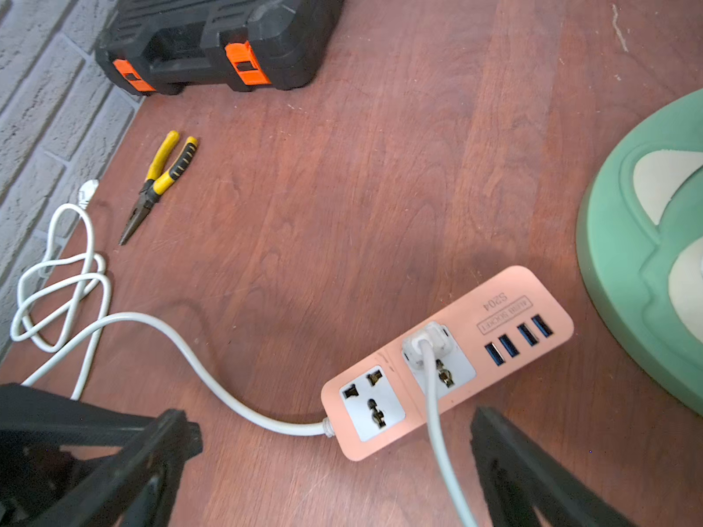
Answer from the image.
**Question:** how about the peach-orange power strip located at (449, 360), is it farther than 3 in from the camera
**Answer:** yes

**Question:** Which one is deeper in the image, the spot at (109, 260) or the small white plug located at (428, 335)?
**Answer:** the spot at (109, 260)

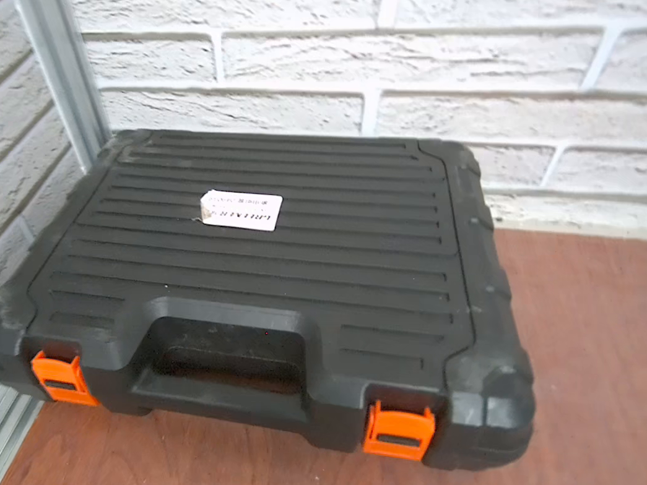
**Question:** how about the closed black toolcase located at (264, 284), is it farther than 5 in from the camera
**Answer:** yes

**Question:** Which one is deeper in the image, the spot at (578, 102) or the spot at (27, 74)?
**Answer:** the spot at (578, 102)

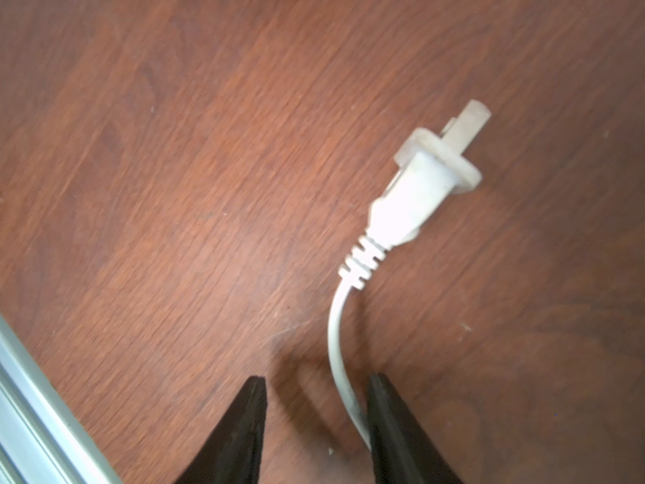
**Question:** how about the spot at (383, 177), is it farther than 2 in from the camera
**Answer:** yes

